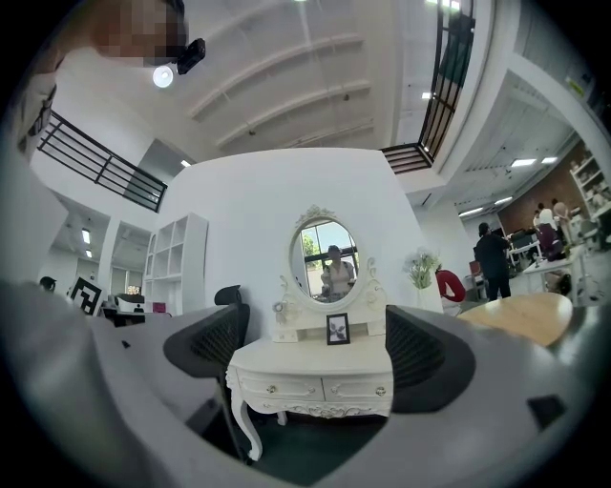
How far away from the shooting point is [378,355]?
0.400 meters

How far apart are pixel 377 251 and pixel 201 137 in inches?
254.53

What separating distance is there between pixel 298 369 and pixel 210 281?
120.3 centimetres

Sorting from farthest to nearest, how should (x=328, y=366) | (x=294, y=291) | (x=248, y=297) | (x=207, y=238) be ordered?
(x=207, y=238) > (x=248, y=297) > (x=294, y=291) > (x=328, y=366)

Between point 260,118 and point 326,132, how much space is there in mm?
2346

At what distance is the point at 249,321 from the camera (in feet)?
3.163

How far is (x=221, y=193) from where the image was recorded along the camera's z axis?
151.7 cm

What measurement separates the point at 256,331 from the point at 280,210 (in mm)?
956

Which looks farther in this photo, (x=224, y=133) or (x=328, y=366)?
(x=224, y=133)

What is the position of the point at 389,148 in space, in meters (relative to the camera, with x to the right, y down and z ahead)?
(2.017, -2.252, 2.883)

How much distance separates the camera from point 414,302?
2.274 feet

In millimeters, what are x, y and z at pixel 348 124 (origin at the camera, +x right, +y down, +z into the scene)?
(1470, -4095, 4173)

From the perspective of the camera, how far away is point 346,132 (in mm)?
4356

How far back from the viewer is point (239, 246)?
1193 millimetres

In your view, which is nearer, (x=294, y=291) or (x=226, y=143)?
(x=294, y=291)

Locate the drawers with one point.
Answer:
(320, 389)

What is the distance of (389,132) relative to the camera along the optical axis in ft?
11.869

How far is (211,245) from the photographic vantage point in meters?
1.329
